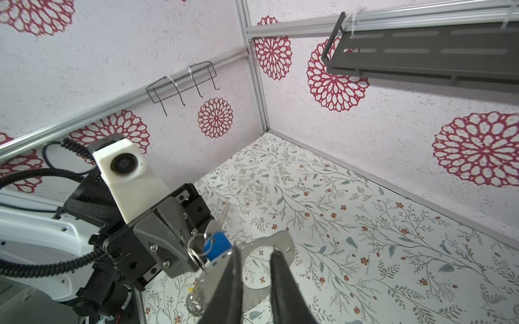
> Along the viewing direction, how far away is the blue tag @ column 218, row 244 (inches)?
About 5.8 in.
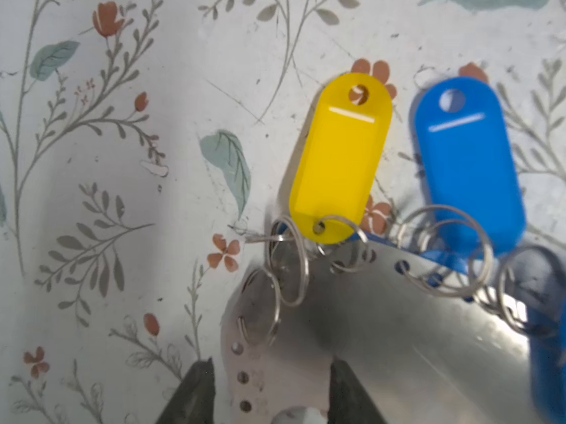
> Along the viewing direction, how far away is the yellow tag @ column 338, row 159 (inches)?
About 4.0 in.
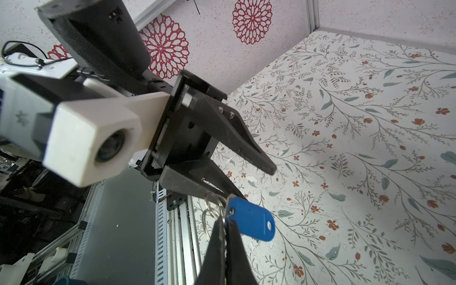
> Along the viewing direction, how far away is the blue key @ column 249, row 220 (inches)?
About 4.5 in.
